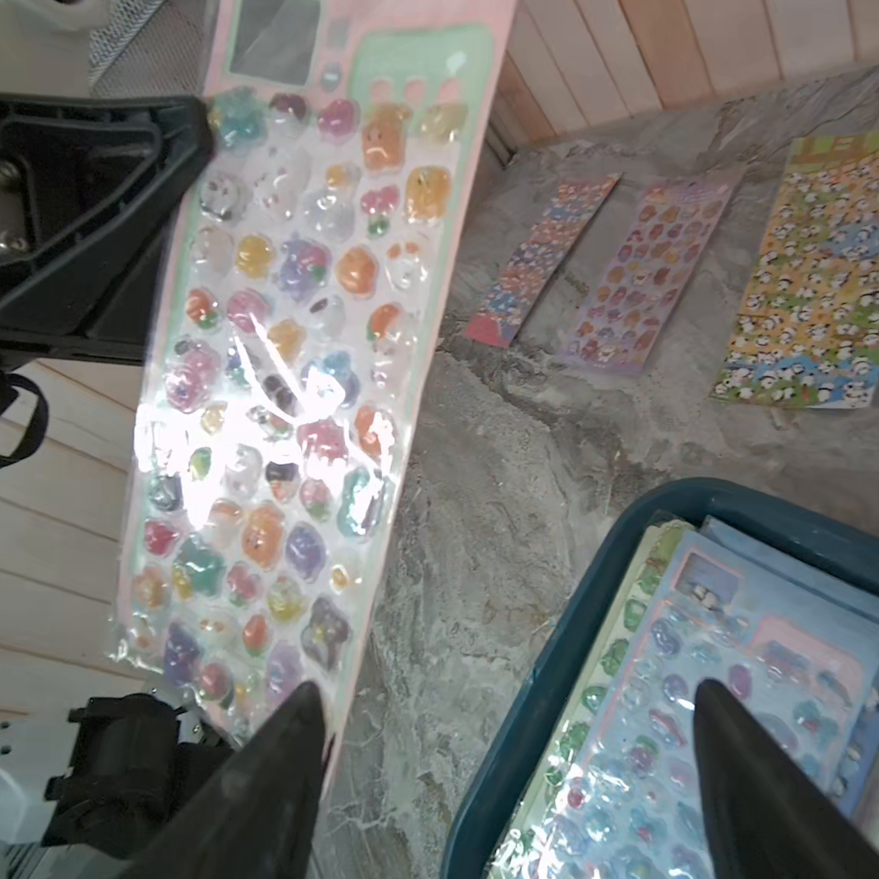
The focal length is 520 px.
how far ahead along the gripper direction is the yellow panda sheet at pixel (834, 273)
roughly 286 mm
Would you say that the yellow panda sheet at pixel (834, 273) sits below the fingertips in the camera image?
no
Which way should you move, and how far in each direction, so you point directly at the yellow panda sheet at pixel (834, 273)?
right by 212 mm, up by 15 mm
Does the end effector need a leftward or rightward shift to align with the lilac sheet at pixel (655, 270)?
right
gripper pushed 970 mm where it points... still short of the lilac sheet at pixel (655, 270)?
no
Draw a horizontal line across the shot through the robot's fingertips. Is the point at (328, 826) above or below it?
below
